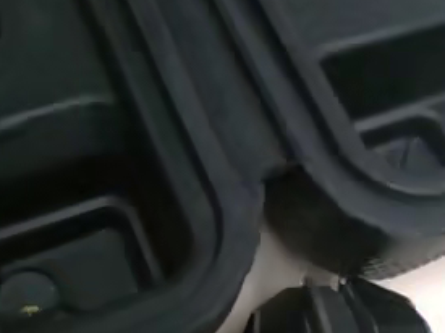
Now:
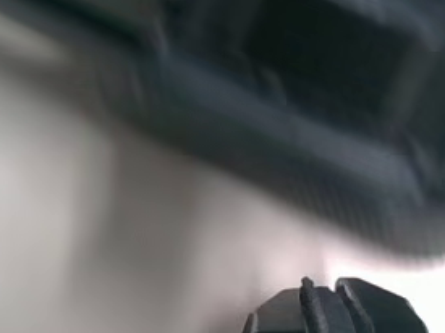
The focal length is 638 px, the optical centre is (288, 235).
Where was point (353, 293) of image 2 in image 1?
on the gripper
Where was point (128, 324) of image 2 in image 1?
out of view
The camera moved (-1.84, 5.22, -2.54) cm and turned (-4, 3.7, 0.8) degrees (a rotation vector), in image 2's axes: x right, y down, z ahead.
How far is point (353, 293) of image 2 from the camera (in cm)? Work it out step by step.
Same point in image 1: it moves with the camera, so can't triangulate
Depth ≈ 8.4 cm
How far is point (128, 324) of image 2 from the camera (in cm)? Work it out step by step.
Same point in image 1: out of view, so can't triangulate
Depth ≈ 9.1 cm
